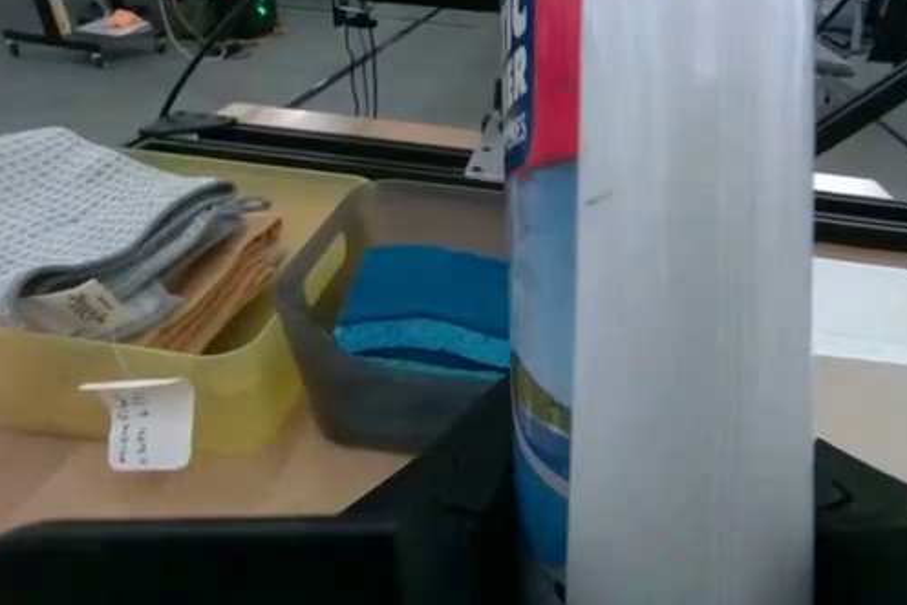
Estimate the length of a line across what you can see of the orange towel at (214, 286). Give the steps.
Real span: about 3.2 cm
Edge pixels: (192, 264), (237, 309)
Apparent span = sqrt((237 - 192)^2 + (309 - 264)^2) = 64 px
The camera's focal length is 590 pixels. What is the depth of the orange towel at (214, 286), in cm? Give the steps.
Distance from the camera = focal length * real span / apparent span = 590 * 3.2 / 64 = 29.5 cm
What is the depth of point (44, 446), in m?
0.267
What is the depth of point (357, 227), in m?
0.334
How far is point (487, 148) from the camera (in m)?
0.571
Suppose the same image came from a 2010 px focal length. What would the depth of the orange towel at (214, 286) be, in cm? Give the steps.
Distance from the camera = focal length * real span / apparent span = 2010 * 3.2 / 64 = 100.5 cm
